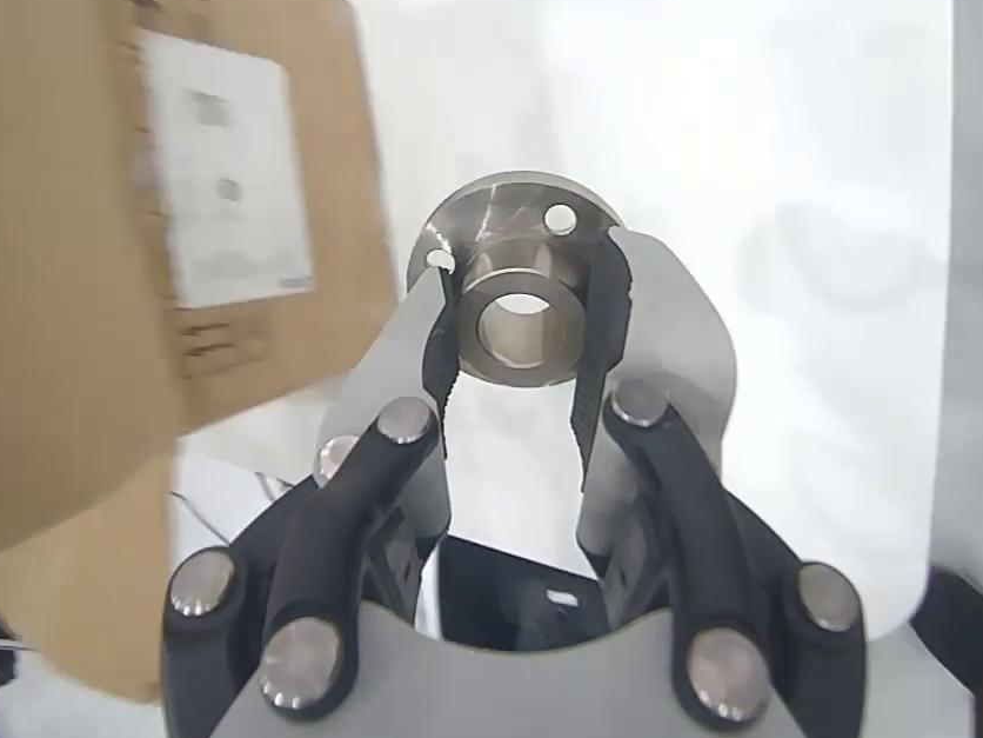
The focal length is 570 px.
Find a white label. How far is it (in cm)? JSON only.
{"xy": [226, 168], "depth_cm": 28.3}
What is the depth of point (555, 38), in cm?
30.0
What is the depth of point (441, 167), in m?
0.354
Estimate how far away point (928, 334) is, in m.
0.231
